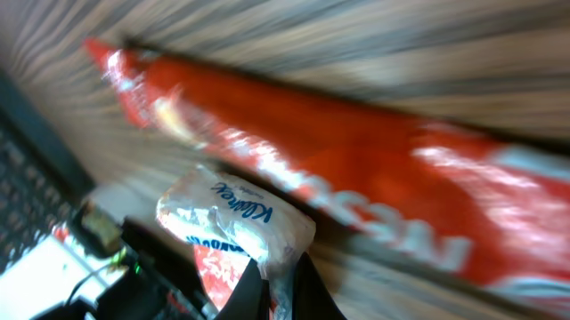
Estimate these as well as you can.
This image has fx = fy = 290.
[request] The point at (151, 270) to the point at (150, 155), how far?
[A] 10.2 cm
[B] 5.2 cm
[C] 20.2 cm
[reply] C
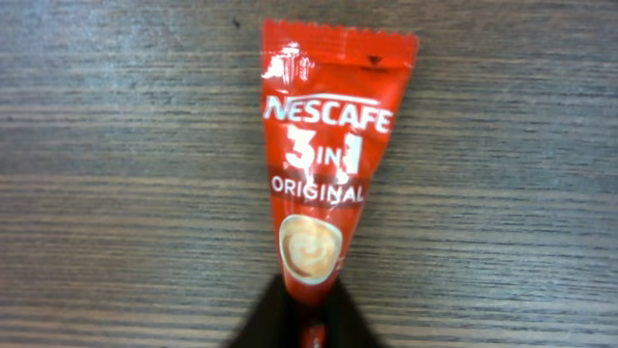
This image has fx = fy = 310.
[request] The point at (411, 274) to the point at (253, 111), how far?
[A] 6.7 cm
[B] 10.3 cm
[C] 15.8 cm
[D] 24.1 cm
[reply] A
